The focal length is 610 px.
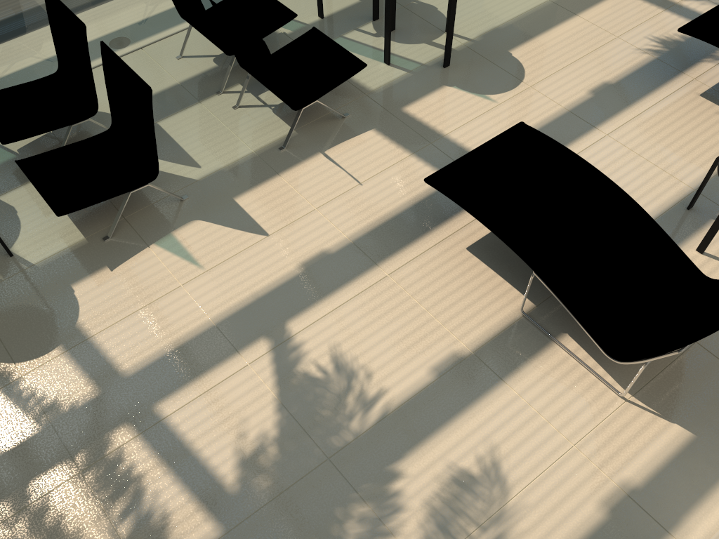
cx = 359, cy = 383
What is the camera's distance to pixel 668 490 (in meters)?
3.34

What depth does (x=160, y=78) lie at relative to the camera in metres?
5.34

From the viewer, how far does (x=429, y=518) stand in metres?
3.28

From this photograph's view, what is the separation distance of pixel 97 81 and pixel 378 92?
245cm

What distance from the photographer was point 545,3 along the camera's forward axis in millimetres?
5841

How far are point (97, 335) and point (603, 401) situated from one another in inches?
125

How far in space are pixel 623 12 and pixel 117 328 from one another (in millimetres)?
5410

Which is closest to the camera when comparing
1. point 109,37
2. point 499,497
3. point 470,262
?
point 499,497

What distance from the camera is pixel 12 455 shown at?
11.5 feet

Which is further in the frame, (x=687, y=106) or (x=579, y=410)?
(x=687, y=106)

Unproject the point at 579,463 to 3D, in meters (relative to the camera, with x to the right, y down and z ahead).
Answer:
(1.23, 0.45, 3.43)

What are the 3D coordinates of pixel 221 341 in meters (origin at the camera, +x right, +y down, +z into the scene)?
(-0.88, -0.27, 3.90)

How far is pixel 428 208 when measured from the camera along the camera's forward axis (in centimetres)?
447

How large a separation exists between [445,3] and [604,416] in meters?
4.52

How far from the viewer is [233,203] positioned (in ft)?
14.9

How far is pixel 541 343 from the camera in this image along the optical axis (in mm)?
3845

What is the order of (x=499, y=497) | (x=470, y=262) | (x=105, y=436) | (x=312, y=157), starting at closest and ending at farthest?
1. (x=499, y=497)
2. (x=105, y=436)
3. (x=470, y=262)
4. (x=312, y=157)

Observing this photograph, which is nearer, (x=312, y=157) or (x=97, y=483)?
(x=97, y=483)

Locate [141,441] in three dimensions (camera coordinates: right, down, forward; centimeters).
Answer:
(-126, 34, 355)

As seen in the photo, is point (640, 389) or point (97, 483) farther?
point (640, 389)

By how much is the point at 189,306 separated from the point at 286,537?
1.72m

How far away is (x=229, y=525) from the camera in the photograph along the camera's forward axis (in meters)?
3.28

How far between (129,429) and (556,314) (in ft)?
9.00
